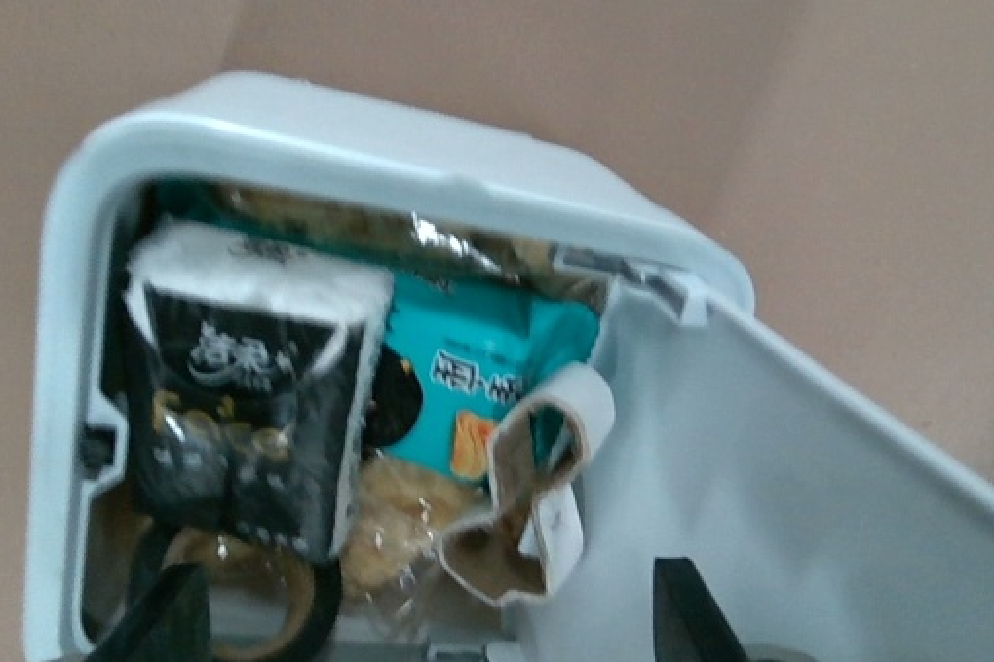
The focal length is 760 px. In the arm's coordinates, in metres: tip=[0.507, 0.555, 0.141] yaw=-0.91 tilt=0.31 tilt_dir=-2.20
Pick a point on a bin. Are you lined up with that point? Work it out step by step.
Bin: pixel (88, 413)
Where the gripper would land: (427, 471)
Error right in the image ~ -0.072 m
Error up in the image ~ 0.034 m
Image right, in the arm's axes = (cos(yaw), sin(yaw)) = (cos(-0.91), sin(-0.91)) = (0.614, -0.790)
Image up, in the arm's axes = (-sin(yaw), cos(yaw)) = (0.790, 0.614)
Move = error right * image right + error up * image up = -0.072 * (0.614, -0.790) + 0.034 * (0.790, 0.614) = (-0.017, 0.078) m
Goal = tip + move = (0.507, 0.555) + (-0.017, 0.078) = (0.490, 0.633) m
Length of the move = sqrt((-0.017)**2 + 0.078**2) = 0.080 m
Lined up (within 0.02 m)? 0.080 >= 0.02, so no
